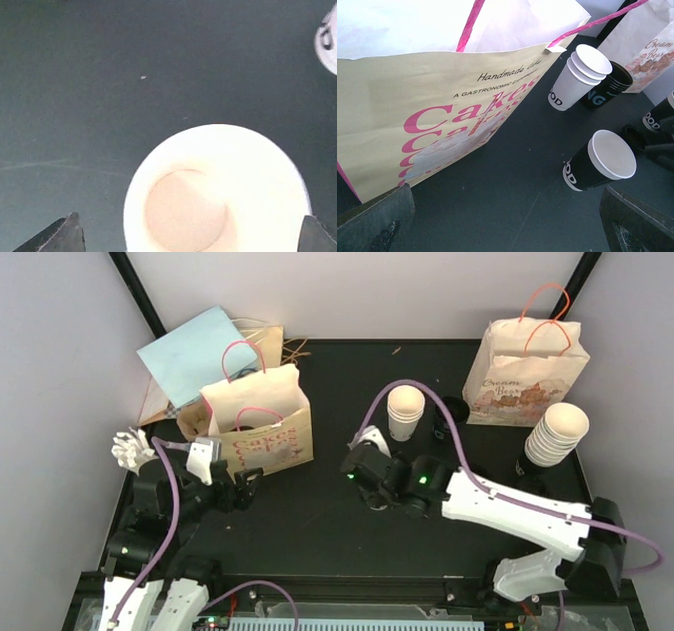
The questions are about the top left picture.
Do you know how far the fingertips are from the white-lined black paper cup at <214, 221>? 18.3 cm
